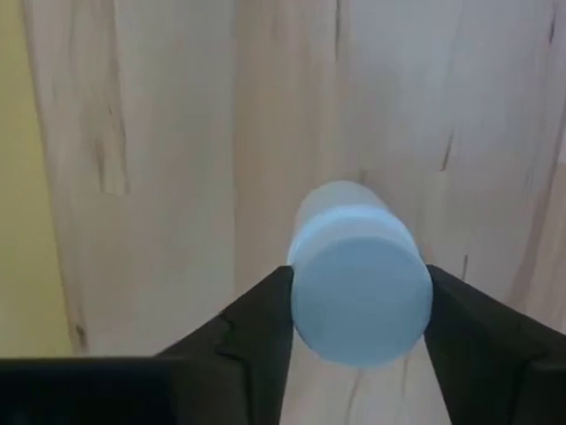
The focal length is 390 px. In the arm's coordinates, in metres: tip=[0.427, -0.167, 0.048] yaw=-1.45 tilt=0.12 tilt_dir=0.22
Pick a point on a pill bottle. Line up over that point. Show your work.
Pill bottle: at (361, 289)
Where the gripper would land: (359, 281)
Error right in the image ≈ -0.001 m
Error up in the image ≈ 0.005 m (as if seen from straight overhead; perspective puts the point's pixel below the landing spot)
Image right, in the arm's axes = (cos(yaw), sin(yaw)) = (cos(-1.45), sin(-1.45)) = (0.121, -0.993)
Image up, in the arm's axes = (-sin(yaw), cos(yaw)) = (0.993, 0.121)
Move = error right * image right + error up * image up = -0.001 * (0.121, -0.993) + 0.005 * (0.993, 0.121) = (0.005, 0.002) m
Goal = tip + move = (0.427, -0.167) + (0.005, 0.002) = (0.432, -0.165) m
Length of the move = sqrt(0.005^2 + 0.002^2) = 0.005 m
Lined up before the move (within 0.02 m)? 0.005 < 0.02, so yes
